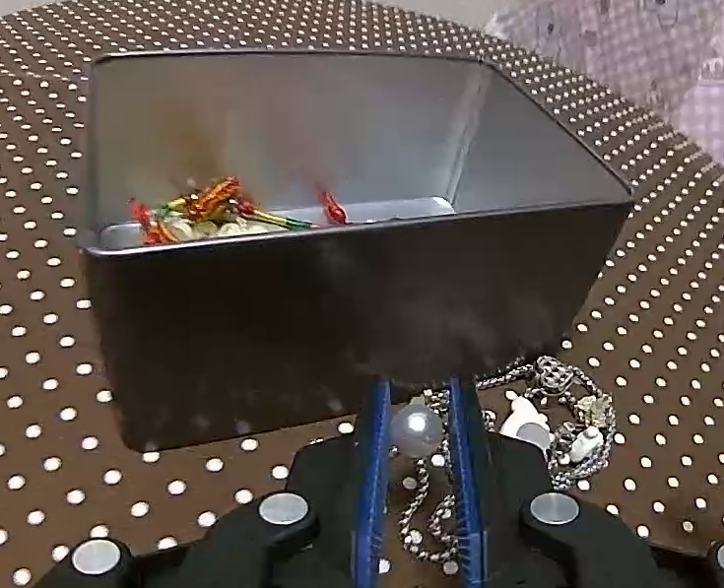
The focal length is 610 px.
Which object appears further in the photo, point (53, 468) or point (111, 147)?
point (111, 147)

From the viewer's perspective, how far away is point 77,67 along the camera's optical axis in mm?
293

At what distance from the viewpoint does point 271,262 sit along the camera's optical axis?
12.0 centimetres

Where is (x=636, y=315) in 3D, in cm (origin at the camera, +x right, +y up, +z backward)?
(10.8, -1.0, -22.4)

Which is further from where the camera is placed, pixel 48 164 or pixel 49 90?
pixel 49 90

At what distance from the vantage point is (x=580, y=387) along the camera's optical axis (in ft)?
0.628

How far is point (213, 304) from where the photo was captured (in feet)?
0.401

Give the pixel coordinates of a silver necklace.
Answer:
(519,436)

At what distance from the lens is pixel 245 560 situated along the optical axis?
0.235 ft

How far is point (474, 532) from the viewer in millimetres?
77

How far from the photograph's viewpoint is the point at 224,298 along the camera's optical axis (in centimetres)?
12.2

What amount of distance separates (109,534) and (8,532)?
2.7 cm

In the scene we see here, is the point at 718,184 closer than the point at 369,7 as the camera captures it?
Yes

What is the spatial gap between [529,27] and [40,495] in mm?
1098

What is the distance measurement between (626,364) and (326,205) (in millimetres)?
126

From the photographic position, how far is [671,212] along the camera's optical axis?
0.952ft

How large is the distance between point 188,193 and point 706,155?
331 millimetres

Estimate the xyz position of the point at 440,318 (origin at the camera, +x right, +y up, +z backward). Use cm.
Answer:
(2.0, -0.6, -15.5)

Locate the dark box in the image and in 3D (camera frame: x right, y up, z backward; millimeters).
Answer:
(357, 303), at (-1, -2, -138)
